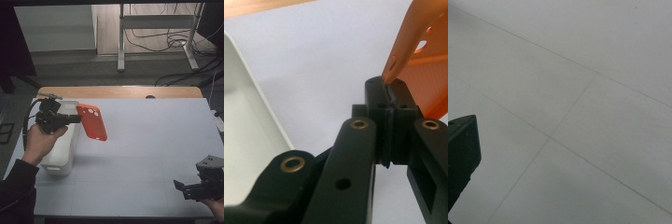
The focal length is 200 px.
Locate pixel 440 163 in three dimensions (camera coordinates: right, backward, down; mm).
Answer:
(31, -56, 16)

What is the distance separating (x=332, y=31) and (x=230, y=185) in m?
0.270

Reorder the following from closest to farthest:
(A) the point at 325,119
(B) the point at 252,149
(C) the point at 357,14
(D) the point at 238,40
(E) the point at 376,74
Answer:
(B) the point at 252,149
(A) the point at 325,119
(D) the point at 238,40
(E) the point at 376,74
(C) the point at 357,14

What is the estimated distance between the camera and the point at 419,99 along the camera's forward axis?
15.7 cm

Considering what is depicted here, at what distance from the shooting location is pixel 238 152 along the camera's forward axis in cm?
24.5

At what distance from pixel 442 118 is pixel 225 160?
1.043 ft

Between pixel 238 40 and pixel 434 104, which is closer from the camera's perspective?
pixel 434 104

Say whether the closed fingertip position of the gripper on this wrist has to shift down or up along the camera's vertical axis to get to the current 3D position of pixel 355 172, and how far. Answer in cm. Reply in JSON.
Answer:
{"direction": "down", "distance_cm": 2.2}

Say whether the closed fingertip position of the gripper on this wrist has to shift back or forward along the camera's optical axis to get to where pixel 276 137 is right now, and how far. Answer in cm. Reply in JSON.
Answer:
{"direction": "forward", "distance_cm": 15.4}

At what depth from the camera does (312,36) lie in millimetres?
340

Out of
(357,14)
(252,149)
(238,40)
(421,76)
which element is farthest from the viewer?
(357,14)

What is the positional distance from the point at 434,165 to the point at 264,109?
244 millimetres

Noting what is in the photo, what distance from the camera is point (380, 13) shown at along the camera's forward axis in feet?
1.331

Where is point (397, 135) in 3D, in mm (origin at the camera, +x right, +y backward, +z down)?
(27, -87, 11)

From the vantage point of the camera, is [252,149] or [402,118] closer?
[402,118]

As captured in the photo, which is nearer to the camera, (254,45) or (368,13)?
(254,45)

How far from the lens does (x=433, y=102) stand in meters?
0.167

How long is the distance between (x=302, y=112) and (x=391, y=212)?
0.570ft

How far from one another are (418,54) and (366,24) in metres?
0.309

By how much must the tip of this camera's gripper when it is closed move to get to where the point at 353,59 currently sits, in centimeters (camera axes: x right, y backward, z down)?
(0.7, -23.4, -8.4)

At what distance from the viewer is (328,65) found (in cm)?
32.3

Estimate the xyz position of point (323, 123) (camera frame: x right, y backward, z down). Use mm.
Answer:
(-16, -280, 16)

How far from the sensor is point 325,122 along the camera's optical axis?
282mm

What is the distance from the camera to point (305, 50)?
1.066 ft

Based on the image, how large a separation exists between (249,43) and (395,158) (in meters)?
0.288

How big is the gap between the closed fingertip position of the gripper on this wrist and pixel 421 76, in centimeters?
4.4

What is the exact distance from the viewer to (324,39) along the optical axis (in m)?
0.343
